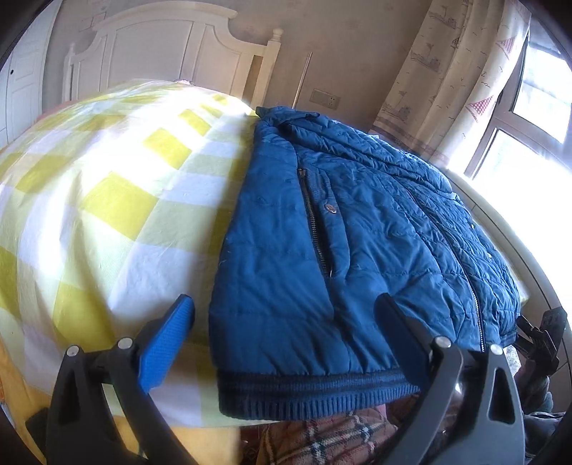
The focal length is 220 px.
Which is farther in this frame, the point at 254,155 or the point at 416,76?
the point at 416,76

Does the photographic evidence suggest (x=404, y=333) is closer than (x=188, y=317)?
Yes

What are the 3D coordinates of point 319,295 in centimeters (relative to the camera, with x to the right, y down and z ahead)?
(1.9, 3.4, 12.2)

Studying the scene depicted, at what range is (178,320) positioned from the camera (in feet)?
0.29

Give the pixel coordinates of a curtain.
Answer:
(454, 72)

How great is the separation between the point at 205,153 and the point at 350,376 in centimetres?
28.2

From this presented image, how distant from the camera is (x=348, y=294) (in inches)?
5.01

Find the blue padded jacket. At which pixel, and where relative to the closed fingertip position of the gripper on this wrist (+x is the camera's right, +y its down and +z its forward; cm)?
(343,229), offset (4.9, -4.0, 5.3)

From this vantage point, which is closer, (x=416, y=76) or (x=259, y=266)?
(x=259, y=266)

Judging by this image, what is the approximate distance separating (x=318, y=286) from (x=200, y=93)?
0.50 meters

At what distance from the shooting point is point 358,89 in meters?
1.07

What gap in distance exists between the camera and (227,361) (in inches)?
3.34

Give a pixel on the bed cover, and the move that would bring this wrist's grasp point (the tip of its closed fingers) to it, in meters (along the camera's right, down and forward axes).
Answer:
(118, 200), offset (-0.133, -0.062, 0.007)

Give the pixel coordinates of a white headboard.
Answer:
(171, 47)

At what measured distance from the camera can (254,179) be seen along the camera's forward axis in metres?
0.20

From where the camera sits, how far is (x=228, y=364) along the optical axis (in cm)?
8.4

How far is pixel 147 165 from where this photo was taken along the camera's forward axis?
18.1cm

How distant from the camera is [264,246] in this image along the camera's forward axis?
0.14 m

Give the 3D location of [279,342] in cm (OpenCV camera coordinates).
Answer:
(-0.3, 5.1, 9.6)

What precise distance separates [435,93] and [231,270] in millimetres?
1161

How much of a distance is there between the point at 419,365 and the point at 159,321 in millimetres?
108
